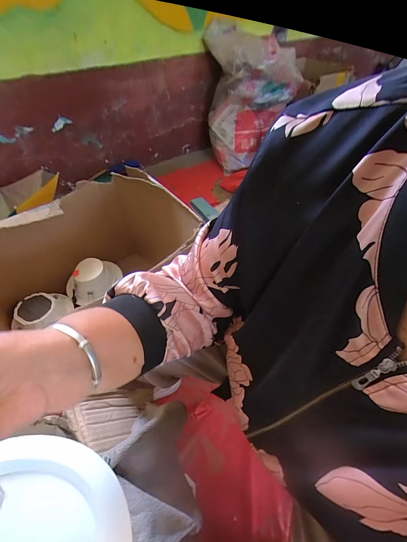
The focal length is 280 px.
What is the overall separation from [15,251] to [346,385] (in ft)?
2.985

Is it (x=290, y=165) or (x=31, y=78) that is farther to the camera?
(x=31, y=78)

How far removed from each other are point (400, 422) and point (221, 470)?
62.0cm

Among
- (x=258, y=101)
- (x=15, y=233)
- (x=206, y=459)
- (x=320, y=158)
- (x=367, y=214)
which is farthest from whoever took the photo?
(x=258, y=101)

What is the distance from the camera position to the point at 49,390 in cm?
19.0

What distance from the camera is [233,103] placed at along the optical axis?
4.536ft

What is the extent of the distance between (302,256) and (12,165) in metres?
1.600

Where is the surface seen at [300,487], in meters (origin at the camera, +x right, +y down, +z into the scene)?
(0.095, 0.212, 0.270)

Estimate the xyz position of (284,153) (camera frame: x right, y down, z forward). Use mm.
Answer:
(59, -86, 202)

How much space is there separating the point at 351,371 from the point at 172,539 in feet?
1.098

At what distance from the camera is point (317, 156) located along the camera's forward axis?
19.2 cm

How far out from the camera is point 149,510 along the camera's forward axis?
1.144ft

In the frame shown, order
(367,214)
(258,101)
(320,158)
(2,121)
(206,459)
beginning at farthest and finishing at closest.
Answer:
(258,101), (2,121), (206,459), (320,158), (367,214)

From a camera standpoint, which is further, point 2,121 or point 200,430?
point 2,121

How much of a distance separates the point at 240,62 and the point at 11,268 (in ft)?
3.986

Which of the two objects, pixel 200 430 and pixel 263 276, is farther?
pixel 200 430

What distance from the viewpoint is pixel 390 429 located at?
0.193 metres

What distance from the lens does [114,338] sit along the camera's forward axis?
0.234m

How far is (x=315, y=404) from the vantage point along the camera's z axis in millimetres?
244

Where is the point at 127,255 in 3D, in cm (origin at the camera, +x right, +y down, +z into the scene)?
(-31.5, -6.6, 114.8)

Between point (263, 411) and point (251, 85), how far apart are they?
4.697ft

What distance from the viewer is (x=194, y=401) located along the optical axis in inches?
30.83

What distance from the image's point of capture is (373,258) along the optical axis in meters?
0.170
